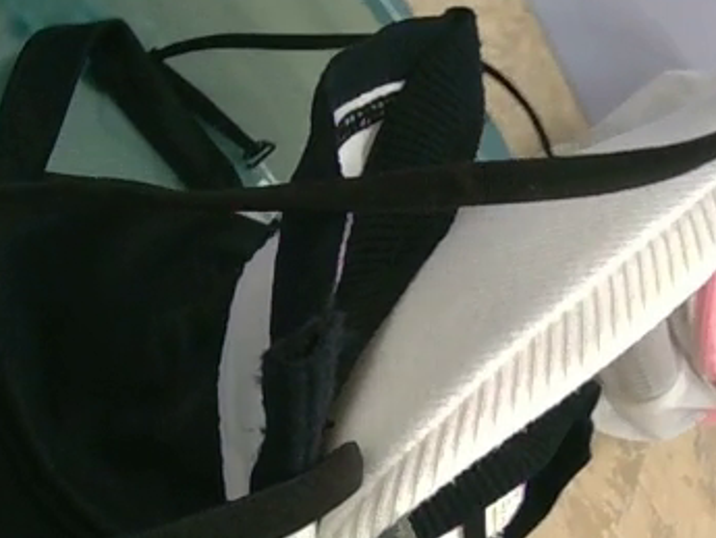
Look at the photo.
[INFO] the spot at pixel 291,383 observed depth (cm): 10.2
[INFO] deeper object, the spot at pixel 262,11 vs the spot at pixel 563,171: spot at pixel 262,11
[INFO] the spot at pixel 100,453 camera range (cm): 24.3
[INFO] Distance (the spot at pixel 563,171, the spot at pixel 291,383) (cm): 4.8
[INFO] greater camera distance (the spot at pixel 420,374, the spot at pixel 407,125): spot at pixel 407,125
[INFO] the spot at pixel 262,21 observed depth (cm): 35.3
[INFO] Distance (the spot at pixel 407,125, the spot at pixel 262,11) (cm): 23.2
